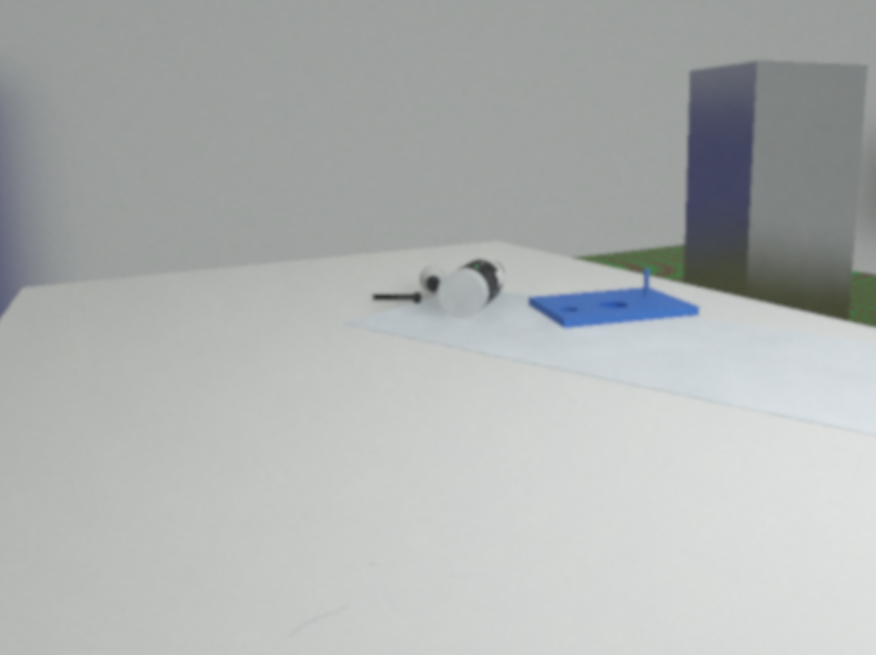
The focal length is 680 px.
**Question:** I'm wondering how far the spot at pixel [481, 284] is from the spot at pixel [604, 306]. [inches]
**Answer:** Around 5.2 inches

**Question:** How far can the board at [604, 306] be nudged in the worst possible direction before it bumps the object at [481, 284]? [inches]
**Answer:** Around 1.2 inches

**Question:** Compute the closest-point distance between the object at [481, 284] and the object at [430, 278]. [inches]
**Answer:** Around 1.1 inches

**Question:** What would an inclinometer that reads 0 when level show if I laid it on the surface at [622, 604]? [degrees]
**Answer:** Around 0 deg

